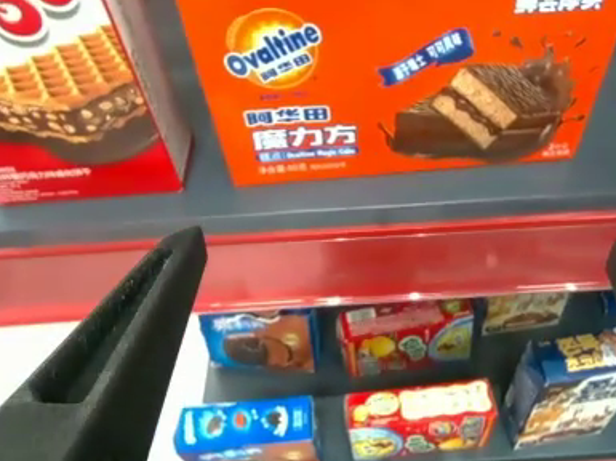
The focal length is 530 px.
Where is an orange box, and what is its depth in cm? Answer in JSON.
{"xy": [384, 79], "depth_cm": 22.1}
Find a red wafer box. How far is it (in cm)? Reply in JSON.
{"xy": [36, 88], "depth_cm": 21.3}
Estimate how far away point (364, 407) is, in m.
0.521
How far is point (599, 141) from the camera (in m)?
0.270
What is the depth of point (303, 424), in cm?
51.1
